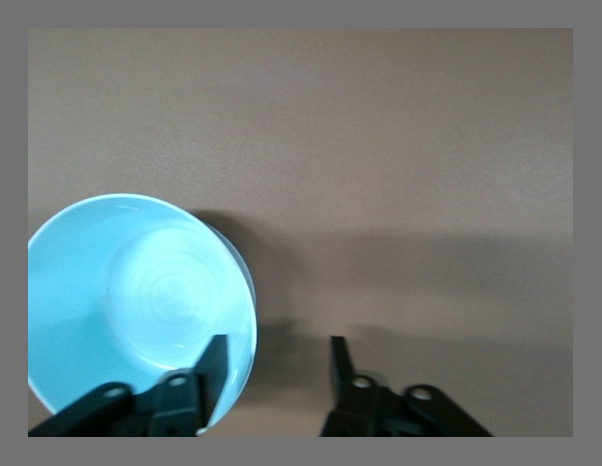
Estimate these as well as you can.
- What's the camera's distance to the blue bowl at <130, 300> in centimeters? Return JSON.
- {"estimate_cm": 18.9}
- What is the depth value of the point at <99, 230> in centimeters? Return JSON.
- {"estimate_cm": 16.6}
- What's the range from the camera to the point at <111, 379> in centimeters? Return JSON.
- {"estimate_cm": 17.9}
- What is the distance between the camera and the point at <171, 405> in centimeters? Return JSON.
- {"estimate_cm": 10.2}
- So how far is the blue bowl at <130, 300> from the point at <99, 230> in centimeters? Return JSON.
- {"estimate_cm": 4.6}
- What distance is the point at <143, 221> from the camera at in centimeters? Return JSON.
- {"estimate_cm": 17.1}
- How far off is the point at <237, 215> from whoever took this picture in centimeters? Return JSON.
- {"estimate_cm": 18.6}
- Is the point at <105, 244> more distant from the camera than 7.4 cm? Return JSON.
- {"estimate": true}
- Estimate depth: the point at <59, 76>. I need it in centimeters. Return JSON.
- {"estimate_cm": 18.9}
